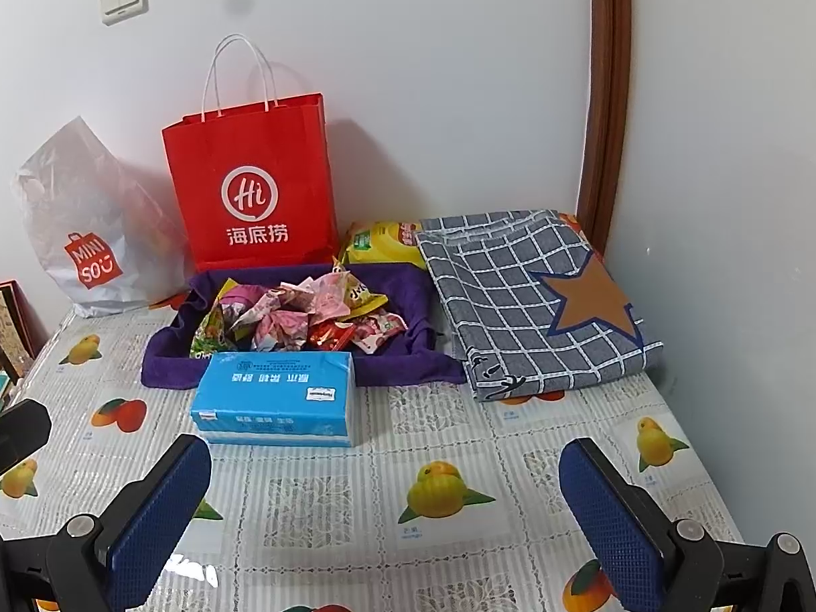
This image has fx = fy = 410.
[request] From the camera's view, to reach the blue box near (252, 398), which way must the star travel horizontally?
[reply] left
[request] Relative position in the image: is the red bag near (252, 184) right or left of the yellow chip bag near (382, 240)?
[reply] left
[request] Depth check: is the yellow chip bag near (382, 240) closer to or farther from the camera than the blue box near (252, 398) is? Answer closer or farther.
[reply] farther
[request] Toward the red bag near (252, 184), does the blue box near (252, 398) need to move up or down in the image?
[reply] up
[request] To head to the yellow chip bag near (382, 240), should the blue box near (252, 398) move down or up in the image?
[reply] up
